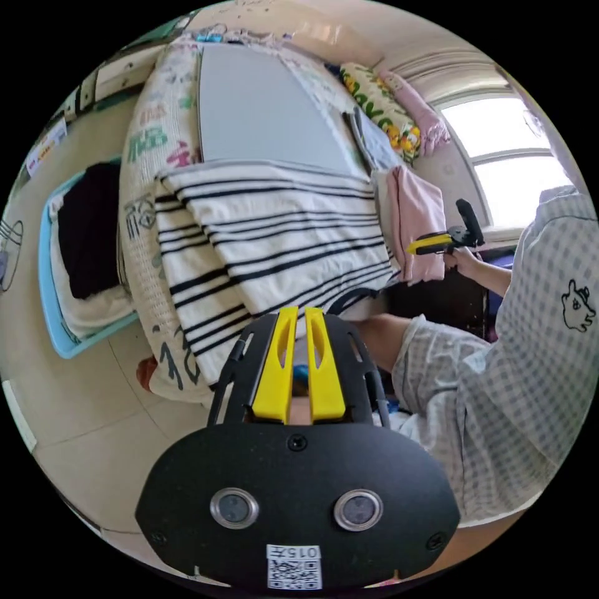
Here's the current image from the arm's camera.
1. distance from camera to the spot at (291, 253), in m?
0.385 meters
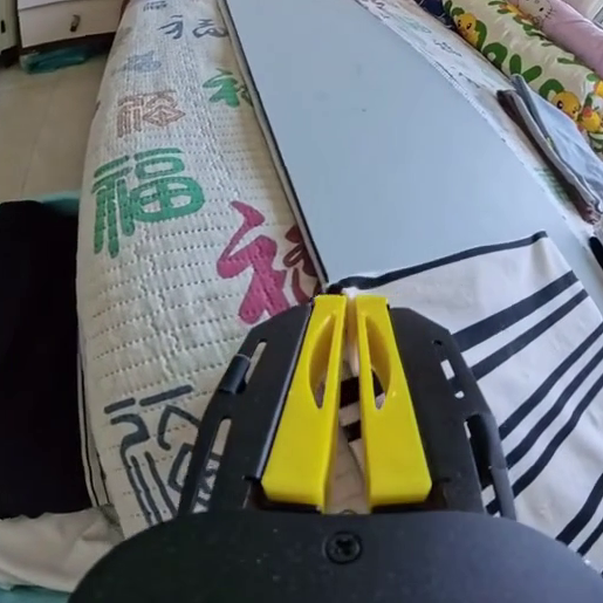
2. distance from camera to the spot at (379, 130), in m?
0.434 meters
